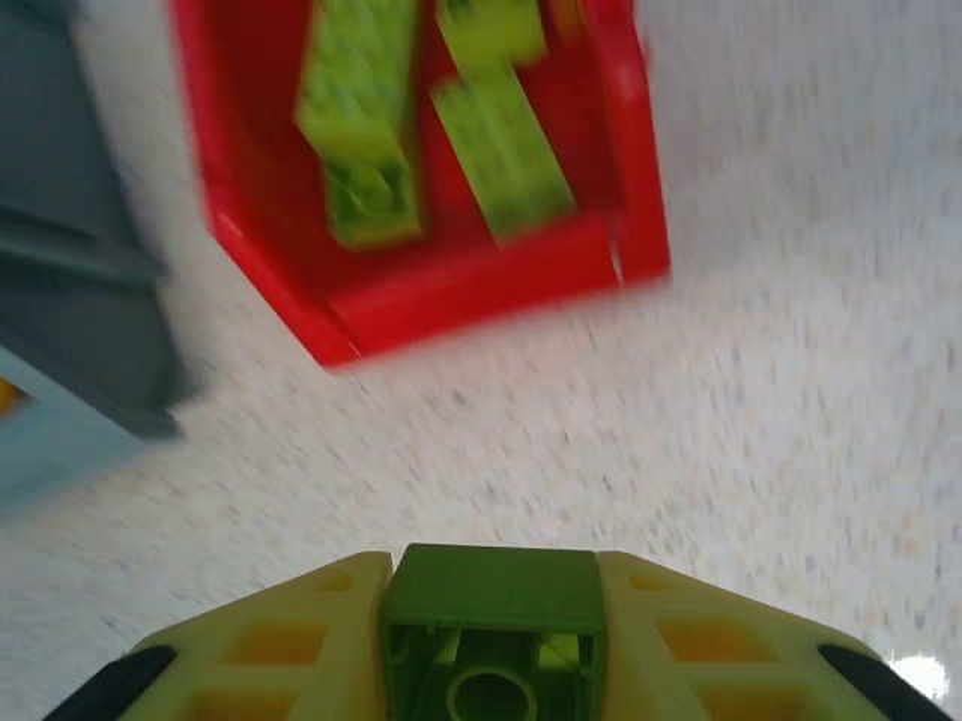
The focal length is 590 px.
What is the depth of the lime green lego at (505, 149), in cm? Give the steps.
True size ≈ 3.1 cm
Edge pixels: (464, 168), (543, 133)
Apparent size = √((543 − 464)² + (168 − 133)²) = 86 px
Distance from the camera = focal length × true size ÷ apparent size = 590 × 3.1 ÷ 86 = 21.3 cm
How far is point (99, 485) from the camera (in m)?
0.262
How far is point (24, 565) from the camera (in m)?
0.270
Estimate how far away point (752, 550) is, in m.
0.196
